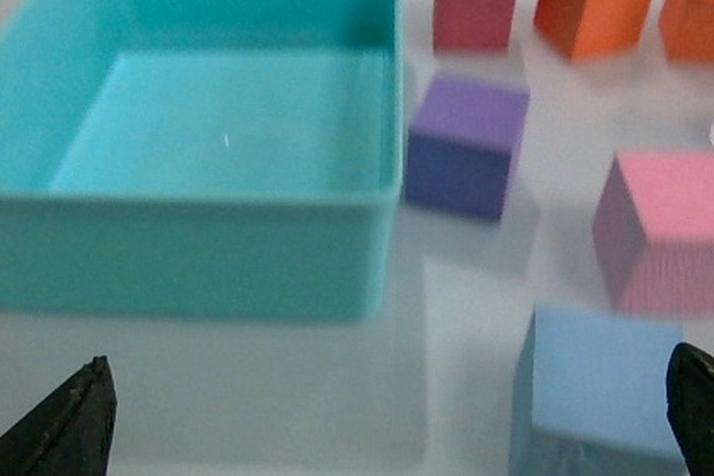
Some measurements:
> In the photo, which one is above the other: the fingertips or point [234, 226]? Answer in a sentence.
Point [234, 226] appears above the fingertips in the photo.
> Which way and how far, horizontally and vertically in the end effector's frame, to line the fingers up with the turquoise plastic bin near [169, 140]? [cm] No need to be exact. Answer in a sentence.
It's 11 cm to the left and 13 cm down in the gripper's frame.
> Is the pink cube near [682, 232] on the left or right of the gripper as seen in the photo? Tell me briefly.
Confirmed: right.
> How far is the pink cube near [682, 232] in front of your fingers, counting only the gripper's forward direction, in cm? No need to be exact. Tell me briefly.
19 cm more.
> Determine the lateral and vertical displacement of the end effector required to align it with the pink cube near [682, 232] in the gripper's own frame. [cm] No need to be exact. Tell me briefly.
You'd move 16 cm to the right and 10 cm down.
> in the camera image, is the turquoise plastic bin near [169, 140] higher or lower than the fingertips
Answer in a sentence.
The turquoise plastic bin near [169, 140] is higher in the camera image.
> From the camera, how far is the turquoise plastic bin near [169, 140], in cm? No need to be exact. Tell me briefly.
About 48 cm.
